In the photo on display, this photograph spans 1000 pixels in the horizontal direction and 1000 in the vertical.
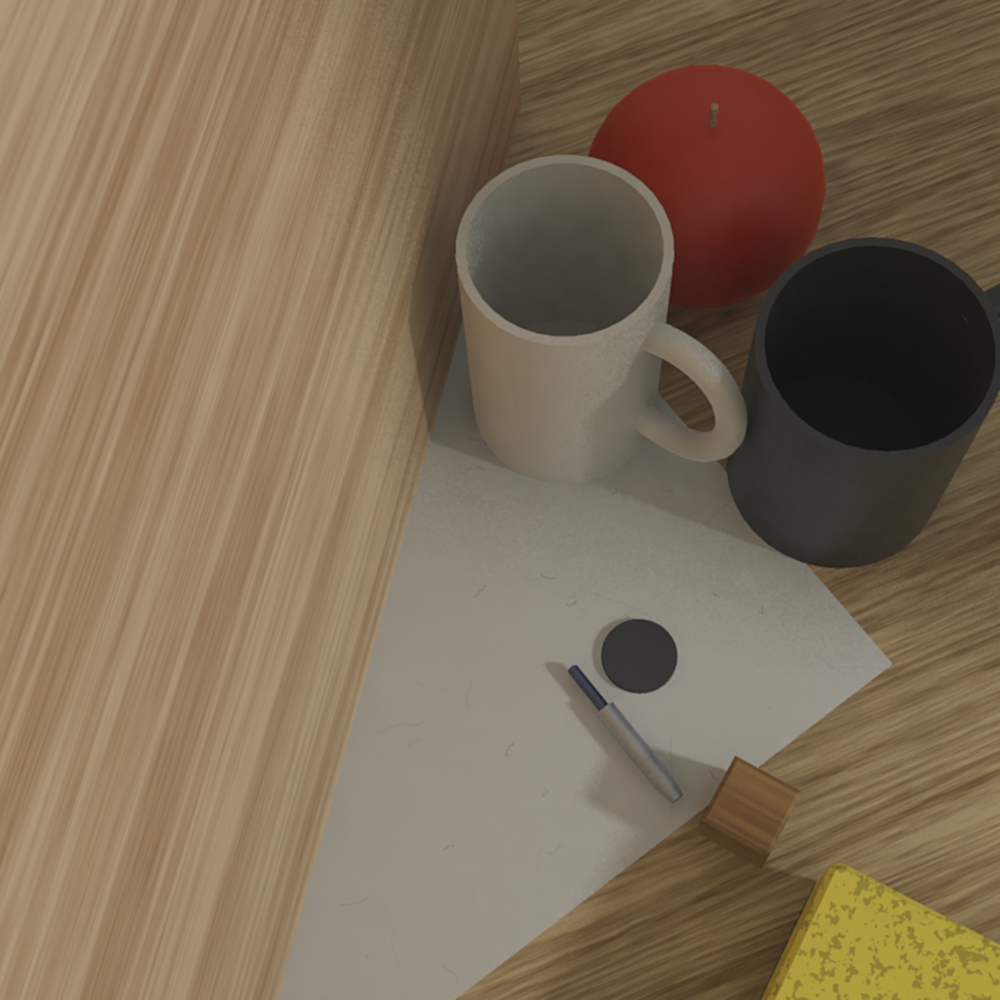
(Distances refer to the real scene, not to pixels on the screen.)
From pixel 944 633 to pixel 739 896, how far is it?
11.3 centimetres

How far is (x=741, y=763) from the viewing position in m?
0.536

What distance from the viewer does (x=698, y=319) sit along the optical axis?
2.036 ft

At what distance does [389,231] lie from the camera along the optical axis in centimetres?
46.9

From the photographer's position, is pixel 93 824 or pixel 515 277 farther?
pixel 515 277

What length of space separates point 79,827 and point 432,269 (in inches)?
10.77

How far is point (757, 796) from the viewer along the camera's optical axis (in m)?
0.532

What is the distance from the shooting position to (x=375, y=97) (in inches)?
16.61

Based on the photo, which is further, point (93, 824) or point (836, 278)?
point (836, 278)

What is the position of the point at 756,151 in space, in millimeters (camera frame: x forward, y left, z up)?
(559, -84, 114)

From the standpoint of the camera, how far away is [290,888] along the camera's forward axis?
520mm

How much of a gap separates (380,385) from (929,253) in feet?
0.565

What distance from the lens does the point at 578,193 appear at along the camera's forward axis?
1.762 ft

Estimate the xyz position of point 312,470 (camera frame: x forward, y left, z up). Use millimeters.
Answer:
(437, 48, 8)

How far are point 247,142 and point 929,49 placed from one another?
1.344 feet

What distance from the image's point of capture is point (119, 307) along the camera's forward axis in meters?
0.278

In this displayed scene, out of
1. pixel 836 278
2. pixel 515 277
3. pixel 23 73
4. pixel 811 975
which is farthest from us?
pixel 515 277

